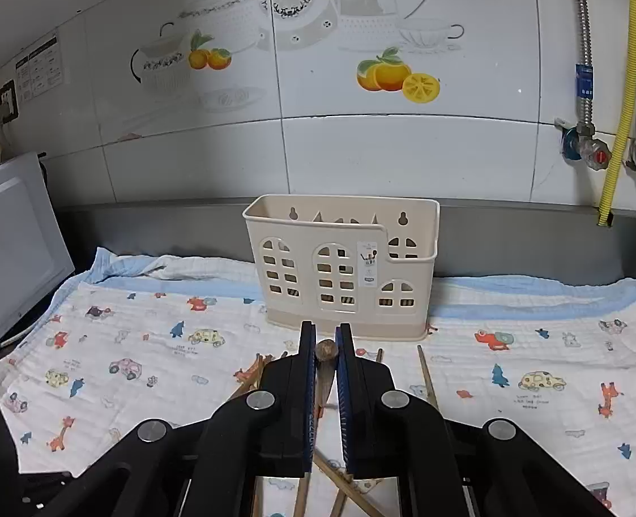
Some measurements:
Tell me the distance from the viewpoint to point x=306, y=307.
Around 38.6 cm
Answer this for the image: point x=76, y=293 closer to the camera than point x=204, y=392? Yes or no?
No
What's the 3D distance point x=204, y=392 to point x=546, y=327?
Around 40.0 cm
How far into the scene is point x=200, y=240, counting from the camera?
Around 51.2 cm
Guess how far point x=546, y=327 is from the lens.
Around 35.5 cm
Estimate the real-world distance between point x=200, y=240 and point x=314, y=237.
Around 25.1 cm
